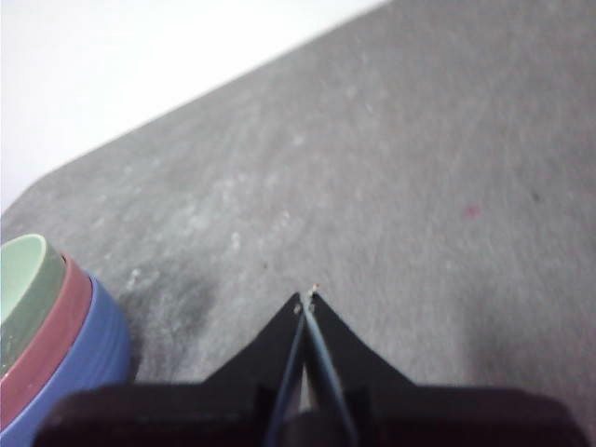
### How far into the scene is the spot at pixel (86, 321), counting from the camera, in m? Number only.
0.259

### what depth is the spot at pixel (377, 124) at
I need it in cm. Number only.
40.5

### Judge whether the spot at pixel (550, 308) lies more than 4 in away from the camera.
Yes.

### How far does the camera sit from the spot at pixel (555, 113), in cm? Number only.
29.6

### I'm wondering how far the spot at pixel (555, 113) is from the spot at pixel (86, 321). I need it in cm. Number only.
34.1

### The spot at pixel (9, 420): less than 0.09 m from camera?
No.

